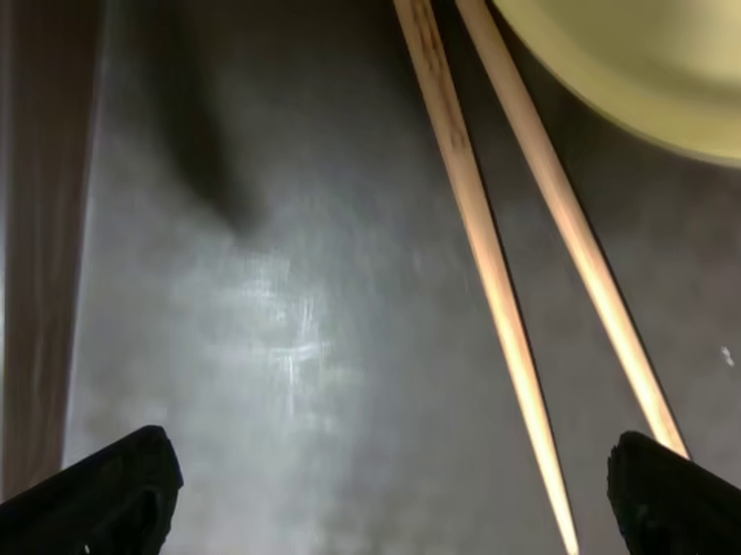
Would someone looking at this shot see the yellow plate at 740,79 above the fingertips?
yes

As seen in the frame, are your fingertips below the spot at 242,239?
yes

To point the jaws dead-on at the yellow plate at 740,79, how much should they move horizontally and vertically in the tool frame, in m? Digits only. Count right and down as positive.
(+0.090, -0.062)

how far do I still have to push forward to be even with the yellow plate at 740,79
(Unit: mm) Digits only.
67

